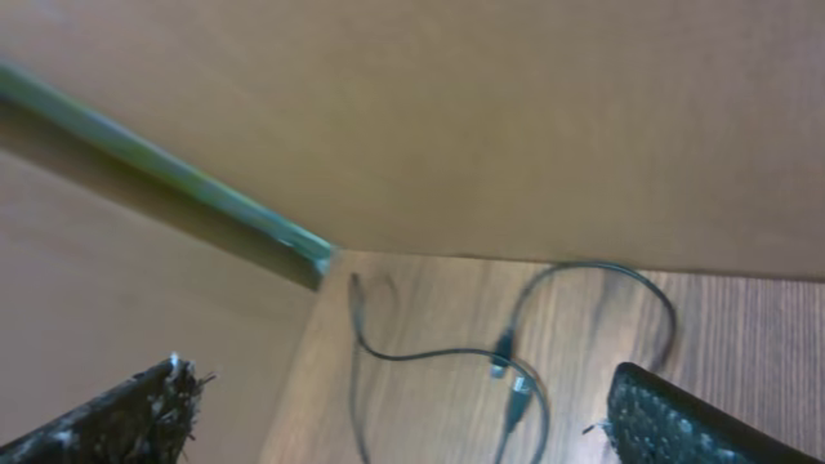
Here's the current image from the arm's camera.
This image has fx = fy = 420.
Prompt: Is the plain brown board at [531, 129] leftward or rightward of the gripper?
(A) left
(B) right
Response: B

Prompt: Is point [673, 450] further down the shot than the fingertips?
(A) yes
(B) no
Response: A

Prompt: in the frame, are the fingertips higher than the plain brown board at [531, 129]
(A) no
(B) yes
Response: A

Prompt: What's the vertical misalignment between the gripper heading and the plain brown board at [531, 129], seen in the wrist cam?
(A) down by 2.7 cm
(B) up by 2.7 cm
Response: B

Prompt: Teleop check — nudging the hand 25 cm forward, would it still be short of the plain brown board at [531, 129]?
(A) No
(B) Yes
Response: A

